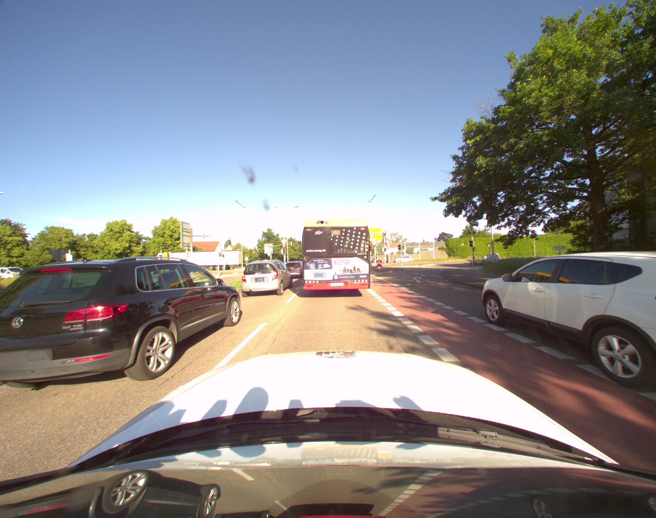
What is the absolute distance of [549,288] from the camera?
3.98 metres

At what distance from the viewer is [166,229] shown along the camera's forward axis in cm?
5604

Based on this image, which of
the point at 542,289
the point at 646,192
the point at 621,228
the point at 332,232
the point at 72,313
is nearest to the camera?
the point at 72,313

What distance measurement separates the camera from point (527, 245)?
65453 mm

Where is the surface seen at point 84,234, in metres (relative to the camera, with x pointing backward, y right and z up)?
(-59.60, -60.12, 5.58)

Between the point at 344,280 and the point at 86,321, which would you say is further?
the point at 344,280

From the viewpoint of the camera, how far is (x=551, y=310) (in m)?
3.90

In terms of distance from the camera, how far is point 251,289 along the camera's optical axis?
427 inches

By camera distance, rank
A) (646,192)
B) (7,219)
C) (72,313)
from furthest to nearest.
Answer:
(7,219), (646,192), (72,313)

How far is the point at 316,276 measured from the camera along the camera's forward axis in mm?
9188

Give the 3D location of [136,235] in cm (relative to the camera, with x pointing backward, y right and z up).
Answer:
(-6715, -5354, 586)

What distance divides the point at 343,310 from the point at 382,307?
1225mm

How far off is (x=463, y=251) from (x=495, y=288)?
65877 mm

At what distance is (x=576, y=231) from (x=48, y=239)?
87.5 m

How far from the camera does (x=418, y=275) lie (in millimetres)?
19740

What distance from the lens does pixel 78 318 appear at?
2.73 meters

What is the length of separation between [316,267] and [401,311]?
3546mm

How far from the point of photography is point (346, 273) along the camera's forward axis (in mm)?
9173

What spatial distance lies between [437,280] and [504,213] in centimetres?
794

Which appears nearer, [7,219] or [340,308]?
[340,308]

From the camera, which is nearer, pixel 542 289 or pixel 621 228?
pixel 542 289

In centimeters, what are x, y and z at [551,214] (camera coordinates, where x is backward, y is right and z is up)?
(-1495, 1334, 258)

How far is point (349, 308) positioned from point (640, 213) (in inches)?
769
